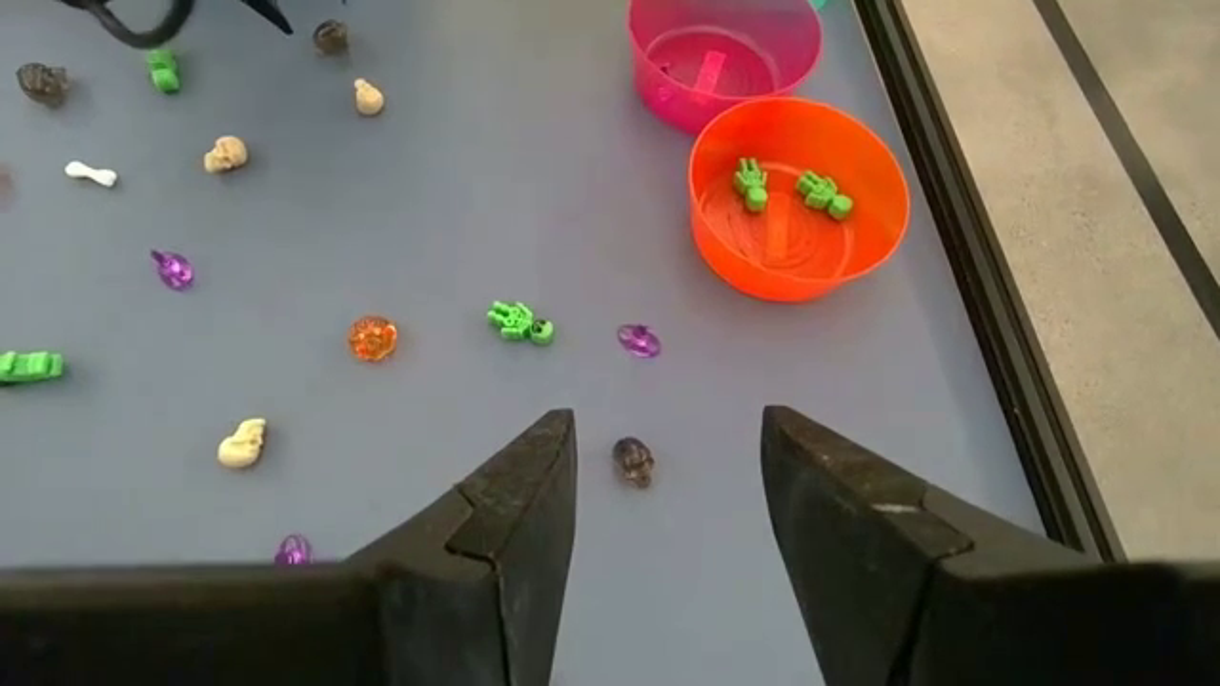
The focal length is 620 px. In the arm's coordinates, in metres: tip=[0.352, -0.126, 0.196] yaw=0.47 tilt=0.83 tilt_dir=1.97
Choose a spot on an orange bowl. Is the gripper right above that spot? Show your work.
Orange bowl: pixel (797, 197)
Where the gripper would land: (600, 572)
Offset right in the image ≈ 0.116 m
Offset up in the image ≈ 0.211 m
Image right, in the arm's axes = (cos(yaw), sin(yaw)) = (cos(0.47), sin(0.47)) = (0.892, 0.453)
Image up, in the arm's axes = (-sin(yaw), cos(yaw)) = (-0.453, 0.892)
Move = offset right · image right + offset up · image up = 0.116 · (0.892, 0.453) + 0.211 · (-0.453, 0.892) = (0.008, 0.241) m
New position = tip + move = (0.352, -0.126) + (0.008, 0.241) = (0.360, 0.115) m
Length of the move = √(0.008² + 0.241²) = 0.241 m
Lined up (within 0.02 m)? 0.241 ≥ 0.02, so no
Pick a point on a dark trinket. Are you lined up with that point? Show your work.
Dark trinket: pixel (633, 460)
Where the gripper would land: (600, 572)
Offset right in the image ≈ 0.015 m
Offset up in the image ≈ 0.049 m
Image right, in the arm's axes = (cos(yaw), sin(yaw)) = (cos(0.47), sin(0.47)) = (0.892, 0.453)
Image up, in the arm's axes = (-sin(yaw), cos(yaw)) = (-0.453, 0.892)
Move = offset right · image right + offset up · image up = 0.015 · (0.892, 0.453) + 0.049 · (-0.453, 0.892) = (-0.009, 0.051) m
New position = tip + move = (0.352, -0.126) + (-0.009, 0.051) = (0.343, -0.075) m
Length of the move = √((-0.009)² + 0.051²) = 0.052 m
Lined up (within 0.02 m)? 0.052 ≥ 0.02, so no
